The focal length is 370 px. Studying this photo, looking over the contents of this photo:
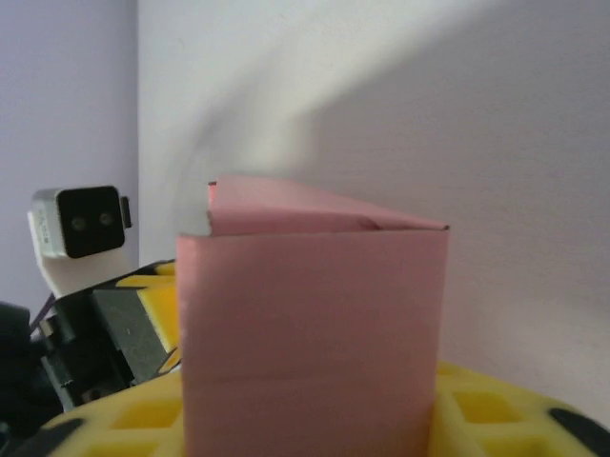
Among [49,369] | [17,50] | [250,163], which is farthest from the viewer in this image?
[17,50]

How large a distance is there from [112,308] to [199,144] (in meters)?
0.223

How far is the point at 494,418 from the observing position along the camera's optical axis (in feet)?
0.211

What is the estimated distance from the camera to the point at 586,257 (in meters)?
0.105

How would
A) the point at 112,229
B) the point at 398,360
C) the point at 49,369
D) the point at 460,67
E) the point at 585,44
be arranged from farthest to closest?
the point at 112,229 → the point at 49,369 → the point at 460,67 → the point at 585,44 → the point at 398,360

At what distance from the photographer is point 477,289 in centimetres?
13.2

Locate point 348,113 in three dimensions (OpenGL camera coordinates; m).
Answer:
(0.021, 0.057, -0.186)

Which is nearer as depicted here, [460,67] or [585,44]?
[585,44]

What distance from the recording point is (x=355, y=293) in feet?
0.191

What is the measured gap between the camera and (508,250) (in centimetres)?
12.3

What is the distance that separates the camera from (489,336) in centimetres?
12.9

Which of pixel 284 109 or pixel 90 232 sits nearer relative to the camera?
pixel 90 232

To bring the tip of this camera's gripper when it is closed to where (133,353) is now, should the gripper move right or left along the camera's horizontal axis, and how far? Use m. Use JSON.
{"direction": "left", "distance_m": 0.078}

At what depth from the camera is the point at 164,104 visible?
45.9 cm

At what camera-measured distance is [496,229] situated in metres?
0.127

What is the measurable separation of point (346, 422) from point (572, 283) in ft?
0.285

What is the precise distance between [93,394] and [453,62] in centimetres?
21.9

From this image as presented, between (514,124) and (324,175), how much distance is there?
0.100 meters

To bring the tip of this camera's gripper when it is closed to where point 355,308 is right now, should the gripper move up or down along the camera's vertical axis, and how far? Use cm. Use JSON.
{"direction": "up", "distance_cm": 2.3}

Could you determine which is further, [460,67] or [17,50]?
[17,50]

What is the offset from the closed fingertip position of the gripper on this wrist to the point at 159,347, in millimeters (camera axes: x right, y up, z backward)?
(-63, -15, -63)

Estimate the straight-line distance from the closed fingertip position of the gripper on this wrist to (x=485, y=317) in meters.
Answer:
0.072

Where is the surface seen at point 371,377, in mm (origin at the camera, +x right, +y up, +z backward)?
(11, -25, -61)

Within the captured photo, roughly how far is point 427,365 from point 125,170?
61.7 centimetres

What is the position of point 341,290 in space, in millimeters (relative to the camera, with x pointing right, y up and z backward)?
(5, -10, -58)

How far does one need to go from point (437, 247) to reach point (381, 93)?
4.97 inches

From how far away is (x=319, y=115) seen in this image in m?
0.204
